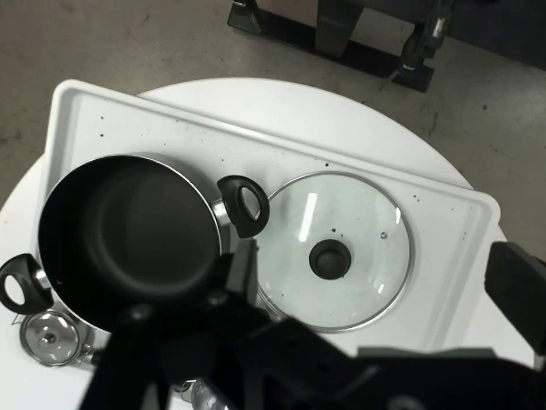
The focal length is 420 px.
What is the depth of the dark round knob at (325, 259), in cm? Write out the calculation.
True size ≈ 6.3 cm
Opposite edges: (309, 259), (351, 259)
Apparent size = 351 - 309 = 42 px
Depth = focal length * true size / apparent size = 420 * 6.3 / 42 = 63.0 cm
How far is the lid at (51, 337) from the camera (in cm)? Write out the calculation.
True size ≈ 9.3 cm
Opposite edges: (27, 351), (75, 325)
Apparent size = sqrt((75 - 27)^2 + (351 - 325)^2) = 55 px
Depth = focal length * true size / apparent size = 420 * 9.3 / 55 = 71.0 cm
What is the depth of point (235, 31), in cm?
125.9
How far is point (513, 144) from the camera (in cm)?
129.6
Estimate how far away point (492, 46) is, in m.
0.42
